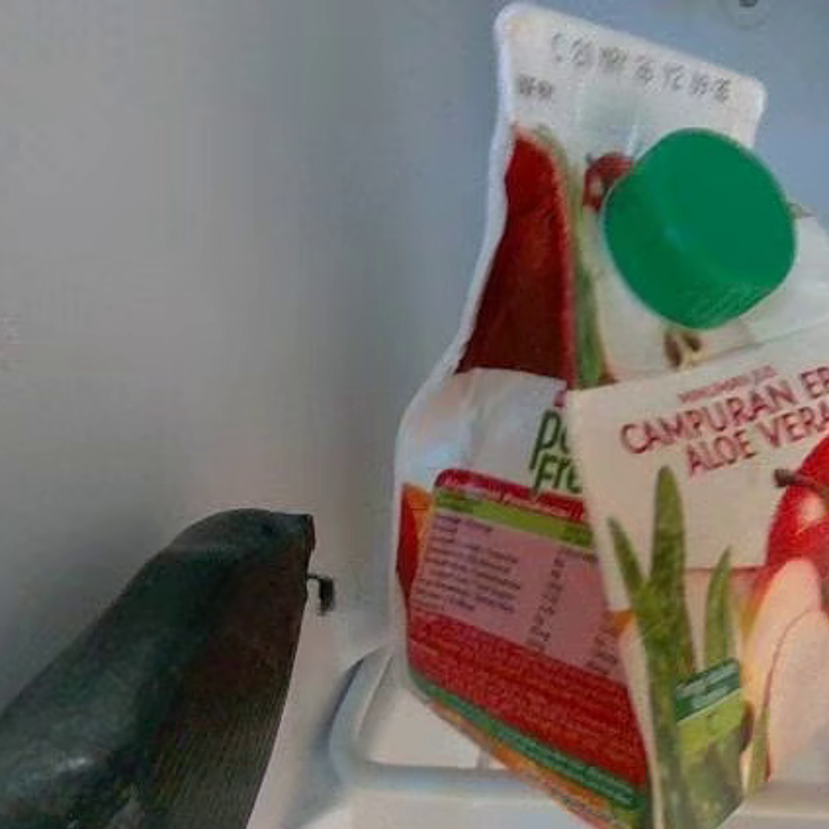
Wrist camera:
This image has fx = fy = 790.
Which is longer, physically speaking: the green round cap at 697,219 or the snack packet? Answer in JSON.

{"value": "snack packet"}

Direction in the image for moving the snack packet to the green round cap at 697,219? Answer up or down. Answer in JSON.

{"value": "up"}

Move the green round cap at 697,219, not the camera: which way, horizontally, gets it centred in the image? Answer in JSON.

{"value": "left"}

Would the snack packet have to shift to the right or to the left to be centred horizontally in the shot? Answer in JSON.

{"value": "left"}

